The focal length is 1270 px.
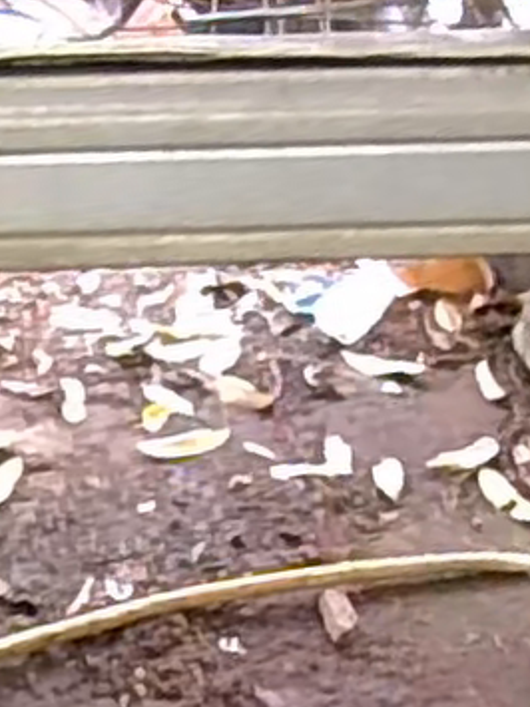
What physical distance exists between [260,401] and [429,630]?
419 mm

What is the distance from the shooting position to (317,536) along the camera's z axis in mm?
1356

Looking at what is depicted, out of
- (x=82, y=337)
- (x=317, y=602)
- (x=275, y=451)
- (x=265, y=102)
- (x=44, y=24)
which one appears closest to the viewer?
(x=265, y=102)

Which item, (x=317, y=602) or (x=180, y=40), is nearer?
(x=180, y=40)

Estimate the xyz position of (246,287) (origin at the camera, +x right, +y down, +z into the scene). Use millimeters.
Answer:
(-27, -95, 1814)

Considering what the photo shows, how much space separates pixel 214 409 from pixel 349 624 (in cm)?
40.9

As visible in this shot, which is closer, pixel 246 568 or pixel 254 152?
pixel 254 152

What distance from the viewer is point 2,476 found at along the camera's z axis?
56.93 inches

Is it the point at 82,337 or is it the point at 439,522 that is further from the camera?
the point at 82,337

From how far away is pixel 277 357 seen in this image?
165.9cm

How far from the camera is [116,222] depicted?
1.563ft

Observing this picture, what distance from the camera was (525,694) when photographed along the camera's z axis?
1.181 meters

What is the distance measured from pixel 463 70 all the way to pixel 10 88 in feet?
0.547

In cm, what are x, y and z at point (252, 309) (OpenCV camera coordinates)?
(-1.8, -6.1, 175.8)

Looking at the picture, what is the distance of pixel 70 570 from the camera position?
4.326 feet

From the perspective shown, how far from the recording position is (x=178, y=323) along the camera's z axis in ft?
5.706

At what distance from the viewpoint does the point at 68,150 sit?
465 mm

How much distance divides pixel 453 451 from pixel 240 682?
407 millimetres

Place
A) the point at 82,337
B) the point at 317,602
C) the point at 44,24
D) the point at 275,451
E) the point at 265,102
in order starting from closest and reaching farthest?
1. the point at 265,102
2. the point at 44,24
3. the point at 317,602
4. the point at 275,451
5. the point at 82,337

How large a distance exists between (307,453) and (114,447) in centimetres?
22.6

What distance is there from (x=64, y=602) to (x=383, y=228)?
0.879 metres

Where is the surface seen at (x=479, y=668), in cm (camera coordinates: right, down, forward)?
(19.6, 28.4, 120.8)

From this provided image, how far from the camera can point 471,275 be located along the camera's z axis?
1795 mm
